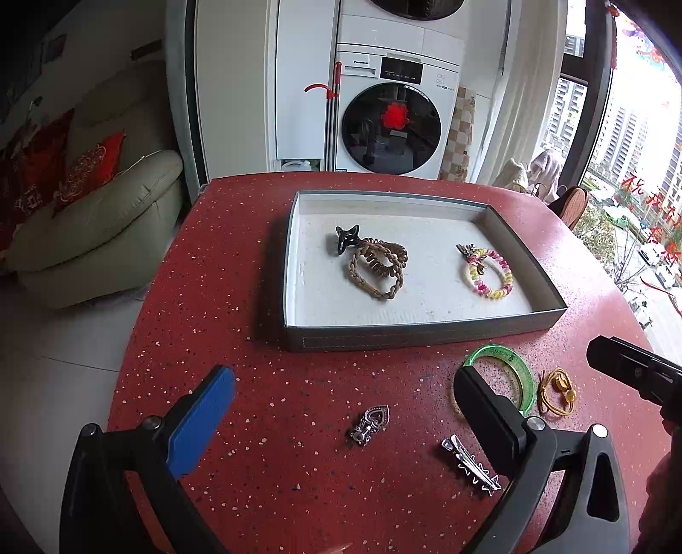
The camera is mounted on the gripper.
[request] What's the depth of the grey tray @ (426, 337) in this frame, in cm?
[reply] I'd say 20.3 cm.
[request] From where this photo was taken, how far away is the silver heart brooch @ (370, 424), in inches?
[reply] It's about 6.5 in away.
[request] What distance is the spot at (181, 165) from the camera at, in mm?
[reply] Estimated at 819 mm.
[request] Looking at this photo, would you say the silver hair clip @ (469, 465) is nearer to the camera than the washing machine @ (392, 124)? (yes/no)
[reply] Yes.
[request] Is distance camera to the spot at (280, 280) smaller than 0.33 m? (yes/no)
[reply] Yes.
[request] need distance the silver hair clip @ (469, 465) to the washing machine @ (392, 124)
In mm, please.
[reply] Close to 1300 mm.
